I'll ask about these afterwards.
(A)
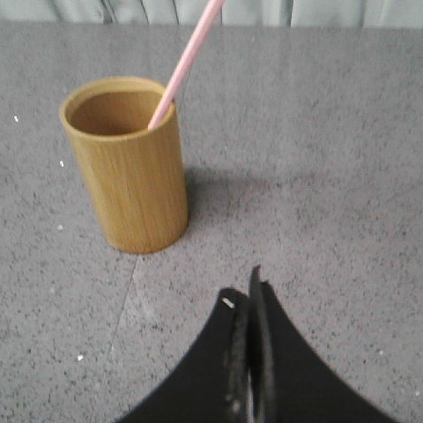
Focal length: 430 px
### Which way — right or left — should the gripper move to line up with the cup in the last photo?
left

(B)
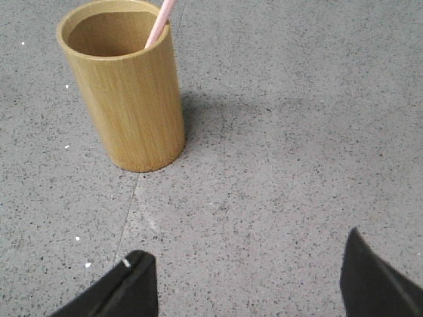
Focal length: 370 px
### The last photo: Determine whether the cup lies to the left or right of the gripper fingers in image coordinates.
left

